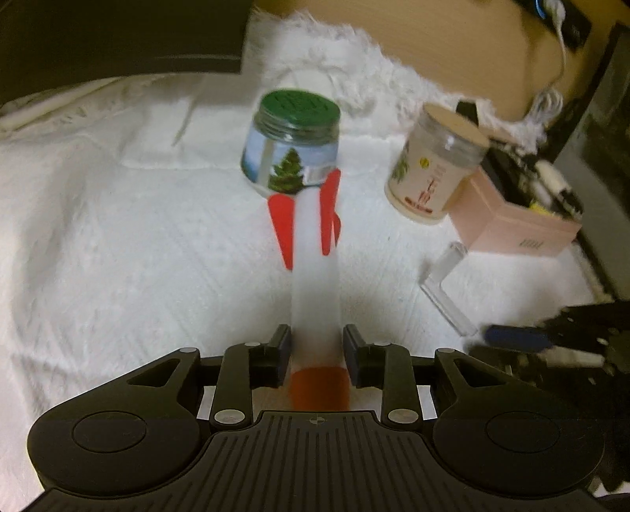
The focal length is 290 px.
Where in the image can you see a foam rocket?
(315, 284)

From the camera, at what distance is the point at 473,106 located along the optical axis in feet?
0.923

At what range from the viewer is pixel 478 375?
7.7 centimetres

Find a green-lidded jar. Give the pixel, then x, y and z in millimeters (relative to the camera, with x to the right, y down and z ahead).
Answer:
(293, 142), at (-16, -86, 197)

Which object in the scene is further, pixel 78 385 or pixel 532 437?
pixel 78 385

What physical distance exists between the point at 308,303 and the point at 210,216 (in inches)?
4.67

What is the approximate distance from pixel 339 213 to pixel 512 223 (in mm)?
171

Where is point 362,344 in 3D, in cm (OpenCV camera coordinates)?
(1.8, 3.1, 11.1)

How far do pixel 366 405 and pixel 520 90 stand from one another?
0.544 meters

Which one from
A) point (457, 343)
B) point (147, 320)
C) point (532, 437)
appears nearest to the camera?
point (532, 437)

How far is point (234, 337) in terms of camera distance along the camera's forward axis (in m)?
0.163

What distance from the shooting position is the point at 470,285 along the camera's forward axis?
23.8 cm

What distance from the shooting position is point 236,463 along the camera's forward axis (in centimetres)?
4.6

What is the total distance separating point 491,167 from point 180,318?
0.314m

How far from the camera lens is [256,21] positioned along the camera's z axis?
9.76 inches

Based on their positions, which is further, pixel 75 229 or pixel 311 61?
pixel 311 61

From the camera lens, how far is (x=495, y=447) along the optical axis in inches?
1.76

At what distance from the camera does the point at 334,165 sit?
9.11 inches

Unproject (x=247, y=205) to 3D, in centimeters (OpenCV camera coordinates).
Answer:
(-5.6, -4.7, 23.2)
